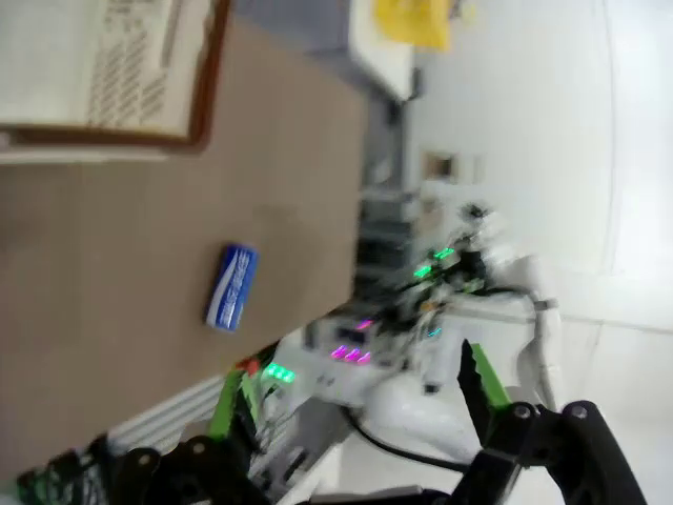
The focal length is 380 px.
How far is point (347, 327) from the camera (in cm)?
285.8
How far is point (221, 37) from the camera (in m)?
0.239
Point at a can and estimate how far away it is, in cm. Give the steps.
Position in the image: (231, 286)
Opposite edges: (219, 328), (243, 245)
Span in the image = √((243 − 219)² + (328 − 245)²) = 86 px
Physical span ≈ 12.9 cm
Distance from the camera = focal length × physical span / span in the image = 380 × 12.9 / 86 = 57.0 cm
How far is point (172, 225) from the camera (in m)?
0.477
